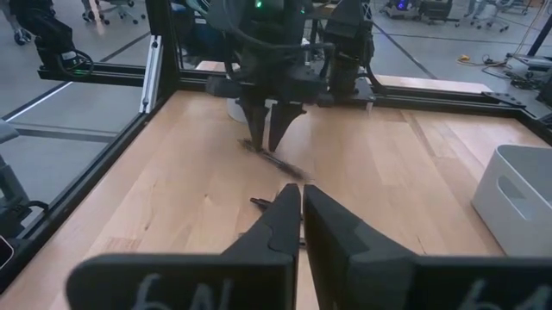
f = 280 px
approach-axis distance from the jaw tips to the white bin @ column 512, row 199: 7 in
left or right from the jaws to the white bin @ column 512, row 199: Right
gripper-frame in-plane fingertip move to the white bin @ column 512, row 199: Right by 10 in / down by 4 in
